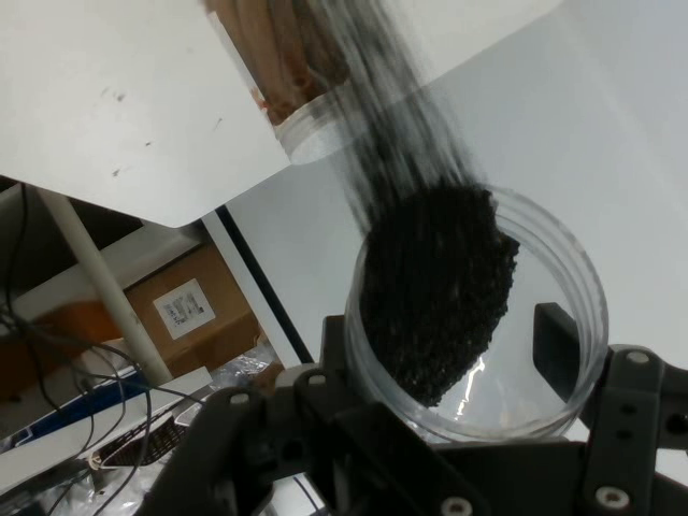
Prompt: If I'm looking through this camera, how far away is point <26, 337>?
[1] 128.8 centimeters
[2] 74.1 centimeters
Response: 1

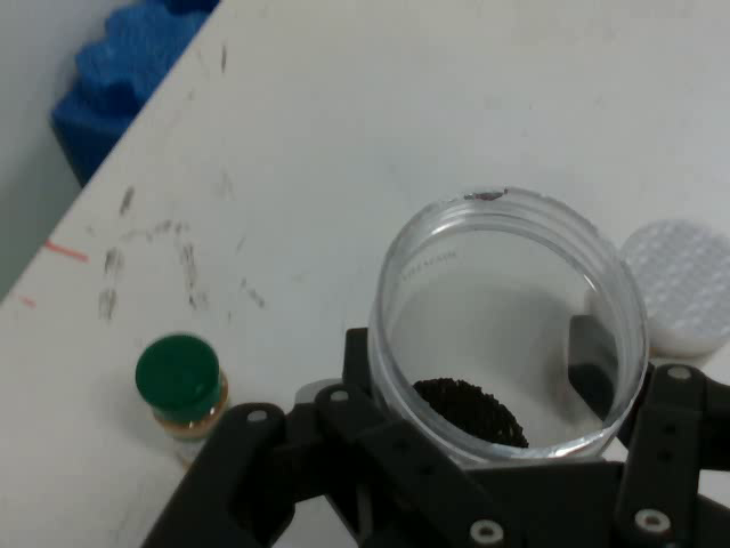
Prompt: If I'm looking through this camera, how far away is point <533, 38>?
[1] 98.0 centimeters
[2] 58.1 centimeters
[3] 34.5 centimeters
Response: 2

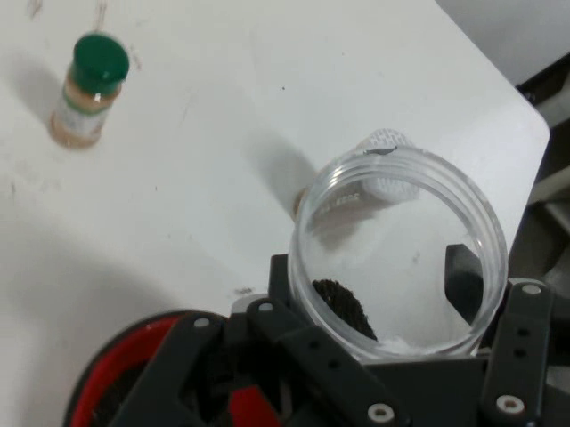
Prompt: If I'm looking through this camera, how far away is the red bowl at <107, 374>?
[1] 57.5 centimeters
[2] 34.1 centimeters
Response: 2

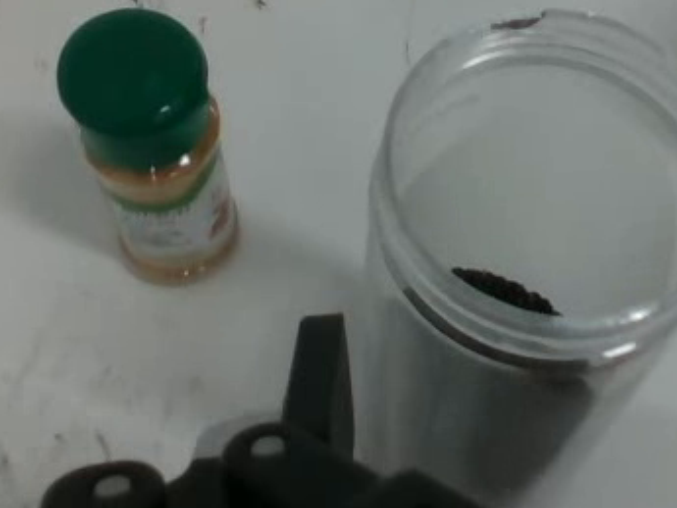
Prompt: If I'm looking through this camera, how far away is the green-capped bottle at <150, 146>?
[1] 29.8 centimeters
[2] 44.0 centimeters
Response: 1

